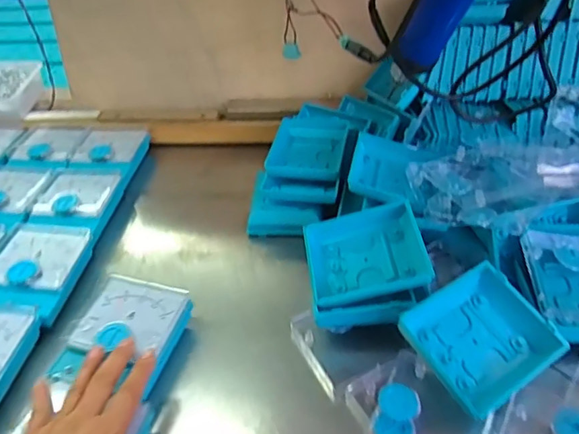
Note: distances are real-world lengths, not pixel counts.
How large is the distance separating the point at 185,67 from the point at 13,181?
304 millimetres

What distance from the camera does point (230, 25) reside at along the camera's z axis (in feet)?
2.325

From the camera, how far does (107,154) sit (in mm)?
691

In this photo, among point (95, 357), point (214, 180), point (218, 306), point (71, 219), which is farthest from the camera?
point (214, 180)

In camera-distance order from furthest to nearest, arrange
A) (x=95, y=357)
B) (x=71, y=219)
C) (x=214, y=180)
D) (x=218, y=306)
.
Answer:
(x=214, y=180) → (x=71, y=219) → (x=218, y=306) → (x=95, y=357)

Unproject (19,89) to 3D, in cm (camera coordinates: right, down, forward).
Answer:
(-44.5, -21.1, 76.8)

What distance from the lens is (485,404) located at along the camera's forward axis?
1.383 feet

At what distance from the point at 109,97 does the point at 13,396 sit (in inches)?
19.42

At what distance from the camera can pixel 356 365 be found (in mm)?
514

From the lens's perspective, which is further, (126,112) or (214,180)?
(126,112)

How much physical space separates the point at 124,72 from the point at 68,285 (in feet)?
1.301

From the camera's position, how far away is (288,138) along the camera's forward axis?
663 millimetres

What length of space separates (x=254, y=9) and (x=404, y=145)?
11.75 inches

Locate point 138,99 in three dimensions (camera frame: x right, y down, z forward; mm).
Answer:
(-254, -199, 791)

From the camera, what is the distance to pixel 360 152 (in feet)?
1.994

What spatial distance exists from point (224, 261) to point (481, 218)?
0.938 feet

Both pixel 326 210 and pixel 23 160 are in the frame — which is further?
pixel 23 160

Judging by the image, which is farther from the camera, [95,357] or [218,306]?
[218,306]

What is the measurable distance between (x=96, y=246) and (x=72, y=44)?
0.371 m

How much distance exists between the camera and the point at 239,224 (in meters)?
0.633

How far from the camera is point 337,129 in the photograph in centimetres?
66.7

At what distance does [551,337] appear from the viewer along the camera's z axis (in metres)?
0.442

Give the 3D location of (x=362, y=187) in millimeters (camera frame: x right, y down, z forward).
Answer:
(83, -36, 564)
